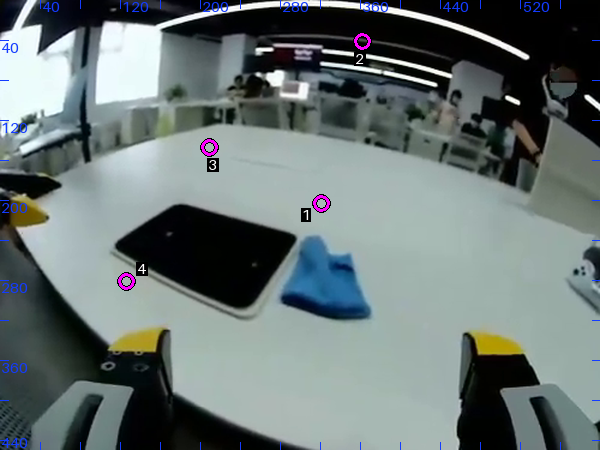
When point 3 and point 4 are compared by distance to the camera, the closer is point 4.
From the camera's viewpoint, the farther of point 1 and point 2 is point 2.
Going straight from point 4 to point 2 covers 6.163 meters.
